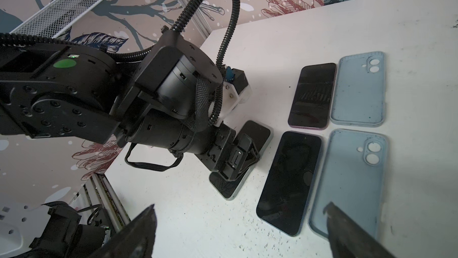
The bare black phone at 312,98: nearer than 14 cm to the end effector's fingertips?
no
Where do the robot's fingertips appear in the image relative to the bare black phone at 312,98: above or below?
below
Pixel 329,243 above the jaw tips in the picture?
no
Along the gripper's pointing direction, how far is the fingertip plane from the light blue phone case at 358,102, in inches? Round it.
8 in
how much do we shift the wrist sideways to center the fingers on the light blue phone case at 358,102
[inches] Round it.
8 in to the right
